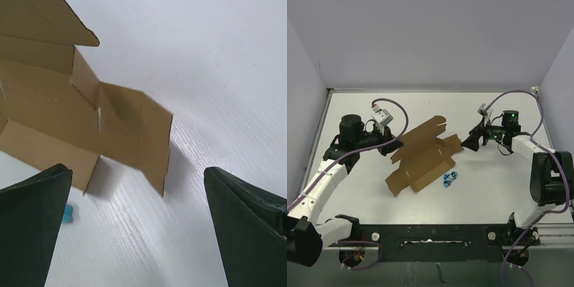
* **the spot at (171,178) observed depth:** 252 millimetres
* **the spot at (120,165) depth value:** 274 millimetres
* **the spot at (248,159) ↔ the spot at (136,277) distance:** 161 millimetres
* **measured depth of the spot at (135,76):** 308 millimetres
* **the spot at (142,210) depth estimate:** 251 millimetres
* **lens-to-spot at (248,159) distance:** 236 millimetres
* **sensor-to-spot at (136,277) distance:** 232 millimetres
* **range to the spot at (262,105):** 249 millimetres
